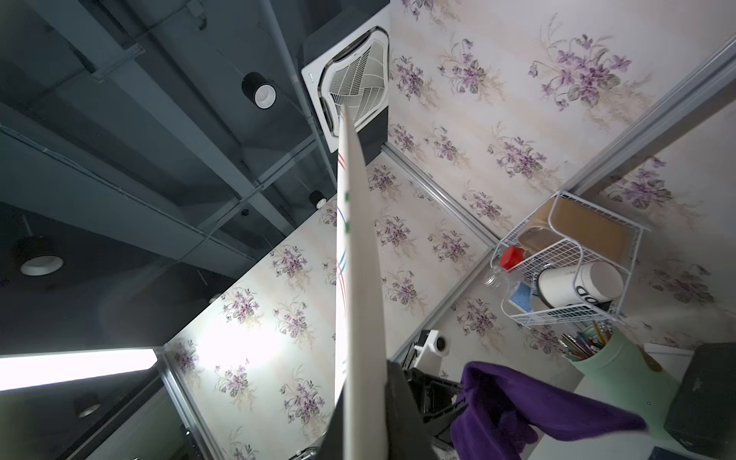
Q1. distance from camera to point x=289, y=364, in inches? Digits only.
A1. 32.2

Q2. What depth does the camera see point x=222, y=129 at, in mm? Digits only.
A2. 2474

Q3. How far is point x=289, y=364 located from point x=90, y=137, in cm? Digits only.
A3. 224.9

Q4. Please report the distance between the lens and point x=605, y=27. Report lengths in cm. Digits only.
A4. 36.4

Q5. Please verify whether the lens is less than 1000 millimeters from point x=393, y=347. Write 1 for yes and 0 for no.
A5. 1

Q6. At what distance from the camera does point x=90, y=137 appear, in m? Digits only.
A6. 1.829

